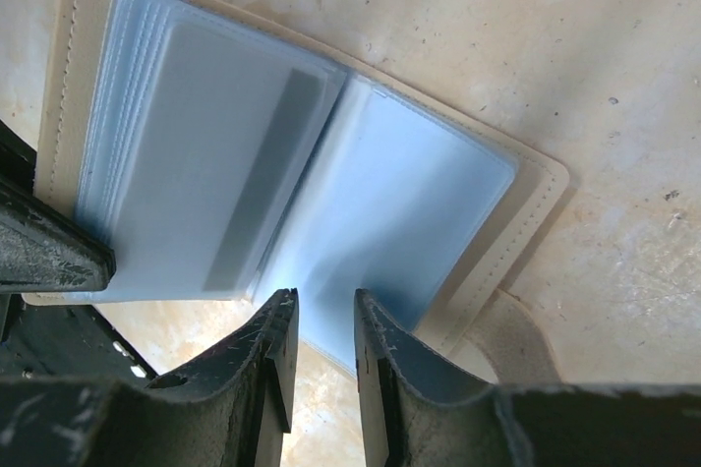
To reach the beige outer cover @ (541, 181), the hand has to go right.
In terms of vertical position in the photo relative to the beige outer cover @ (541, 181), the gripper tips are further down.
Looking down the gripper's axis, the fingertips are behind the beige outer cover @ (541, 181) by 1.0 centimeters.
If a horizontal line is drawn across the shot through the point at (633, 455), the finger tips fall above it.
